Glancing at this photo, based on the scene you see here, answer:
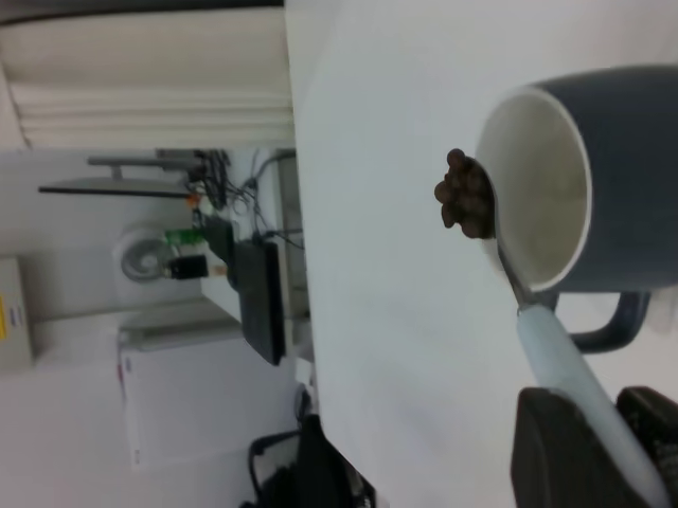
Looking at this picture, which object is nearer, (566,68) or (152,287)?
(566,68)

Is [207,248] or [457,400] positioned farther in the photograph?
[207,248]

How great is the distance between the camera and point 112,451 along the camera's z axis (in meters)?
2.936

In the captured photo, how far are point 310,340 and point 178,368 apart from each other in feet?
5.377

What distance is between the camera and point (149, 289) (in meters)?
2.920

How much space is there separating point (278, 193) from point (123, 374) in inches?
71.06

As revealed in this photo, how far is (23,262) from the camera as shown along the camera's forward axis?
2.715 m

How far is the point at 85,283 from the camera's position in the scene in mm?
2814

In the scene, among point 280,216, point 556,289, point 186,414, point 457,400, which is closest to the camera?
point 556,289

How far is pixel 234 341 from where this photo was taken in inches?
115.33

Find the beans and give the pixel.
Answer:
[464,193]

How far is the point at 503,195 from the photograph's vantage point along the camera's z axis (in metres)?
0.265

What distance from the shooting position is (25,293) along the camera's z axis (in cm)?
273.5

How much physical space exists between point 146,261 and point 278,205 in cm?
160.7

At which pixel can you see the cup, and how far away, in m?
(592, 180), 0.211 m

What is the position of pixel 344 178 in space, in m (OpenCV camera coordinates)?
(0.012, -0.086, 0.679)

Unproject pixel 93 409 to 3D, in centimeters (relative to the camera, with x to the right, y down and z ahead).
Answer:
(-106.7, 66.6, 289.4)

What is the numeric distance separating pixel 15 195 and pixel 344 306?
2.367 meters

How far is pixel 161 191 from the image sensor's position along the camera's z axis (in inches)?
72.08
